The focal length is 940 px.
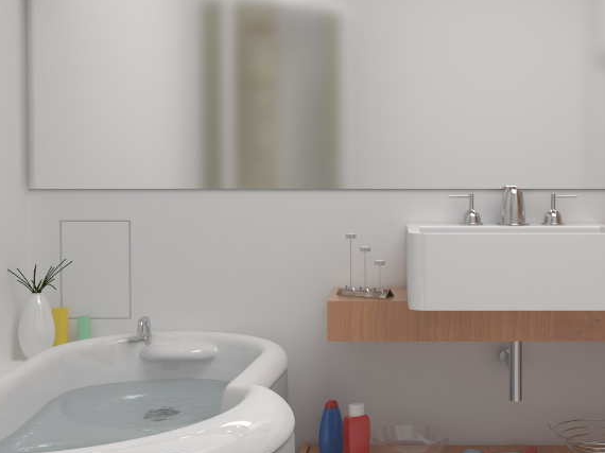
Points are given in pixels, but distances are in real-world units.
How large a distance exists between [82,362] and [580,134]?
1.77 meters

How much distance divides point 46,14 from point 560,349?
2072 millimetres

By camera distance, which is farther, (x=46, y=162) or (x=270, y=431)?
(x=46, y=162)

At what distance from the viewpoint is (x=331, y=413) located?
3.08 meters

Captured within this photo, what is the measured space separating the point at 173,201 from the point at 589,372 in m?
1.53

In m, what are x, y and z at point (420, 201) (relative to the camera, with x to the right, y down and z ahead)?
(0.40, -0.09, 3.16)

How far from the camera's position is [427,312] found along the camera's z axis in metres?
2.82

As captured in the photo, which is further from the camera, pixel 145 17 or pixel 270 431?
pixel 145 17

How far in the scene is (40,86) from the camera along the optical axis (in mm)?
3258

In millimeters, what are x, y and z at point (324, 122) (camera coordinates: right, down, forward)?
(74, -351, 3171)

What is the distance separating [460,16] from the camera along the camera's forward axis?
3.11 m

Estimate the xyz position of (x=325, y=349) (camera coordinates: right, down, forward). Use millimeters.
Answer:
(79, 418, 3218)

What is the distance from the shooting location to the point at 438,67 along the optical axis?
312cm

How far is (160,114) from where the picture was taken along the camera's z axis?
322cm

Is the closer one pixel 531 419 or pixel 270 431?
pixel 270 431

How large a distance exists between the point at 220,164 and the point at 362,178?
0.48m

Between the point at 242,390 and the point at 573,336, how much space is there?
3.78 ft

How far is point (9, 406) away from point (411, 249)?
3.69ft

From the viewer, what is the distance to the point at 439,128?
3.13 metres

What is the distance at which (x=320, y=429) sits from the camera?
308 centimetres

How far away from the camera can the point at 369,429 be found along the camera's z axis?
2.98 metres
